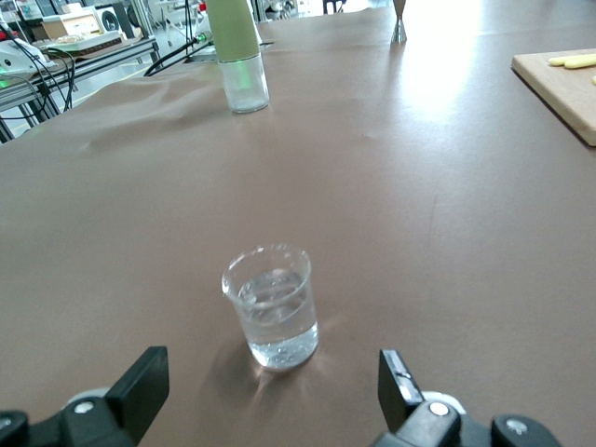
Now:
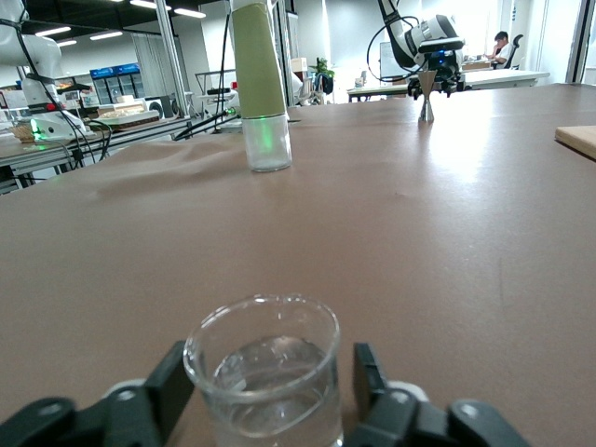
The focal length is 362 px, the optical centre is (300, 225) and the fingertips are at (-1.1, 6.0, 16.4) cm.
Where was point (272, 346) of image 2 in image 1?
[271, 275]
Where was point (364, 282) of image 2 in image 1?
[333, 223]
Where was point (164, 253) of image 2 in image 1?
[171, 204]
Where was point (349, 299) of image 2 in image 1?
[321, 238]
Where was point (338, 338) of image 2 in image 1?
[311, 271]
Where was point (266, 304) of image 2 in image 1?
[266, 251]
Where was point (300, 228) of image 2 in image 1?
[282, 174]
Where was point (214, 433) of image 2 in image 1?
[241, 325]
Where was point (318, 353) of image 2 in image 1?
[300, 278]
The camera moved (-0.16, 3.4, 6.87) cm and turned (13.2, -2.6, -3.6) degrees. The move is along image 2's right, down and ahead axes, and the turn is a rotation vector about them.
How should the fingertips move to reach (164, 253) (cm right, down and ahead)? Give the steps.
In image 1: (171, 204)
Lens distortion: small
With the camera's turn undone = (171, 204) rotated by (-13.2, 2.6, 3.6) degrees = (187, 280)
Shift in y = 280 - 253 = 27 px
Pixels from centre = 280 - 225 = 55 px
Depth = (focal length · move down - pixels from centre · move ahead) / shift = (362 · 3.4 - 55 · 6.87) / 27 = (1230.8 - 377.85) / 27 = 852.95 / 27 = 31.6 cm
Right of the camera = (x - centre x) · depth / focal length = (164 - 300) · 31.6 / 362 = -11.9 cm
Down from the camera = (y - centre y) · depth / focal length = (253 - 225) · 31.6 / 362 = 2.4 cm
From the fingertips = (right, down, depth) - fingertips = (-11.9, 2.4, 31.6) - (-1.1, 6.0, 16.4) = (-10.8, -3.6, 15.2) cm
Would closing now pinch that exact spot? no
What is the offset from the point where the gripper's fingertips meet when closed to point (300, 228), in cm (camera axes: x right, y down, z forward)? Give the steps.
In image 1: (282, 174)
Lens distortion: small
With the camera's turn undone = (282, 174) rotated by (-13.2, 2.6, 3.6) degrees = (299, 257)
Shift in y = 257 - 228 = 29 px
Pixels from centre = 257 - 225 = 32 px
Depth = (focal length · move down - pixels from centre · move ahead) / shift = (362 · 3.4 - 32 · 6.87) / 29 = (1230.8 - 219.84) / 29 = 1010.96 / 29 = 34.9 cm
Right of the camera = (x - centre x) · depth / focal length = (300 - 300) · 34.9 / 362 = 0.0 cm
Down from the camera = (y - centre y) · depth / focal length = (228 - 225) · 34.9 / 362 = 0.3 cm
From the fingertips = (right, down, depth) - fingertips = (0.0, 0.3, 34.9) - (-1.1, 6.0, 16.4) = (1.1, -5.7, 18.5) cm
Would closing now pinch that exact spot? no
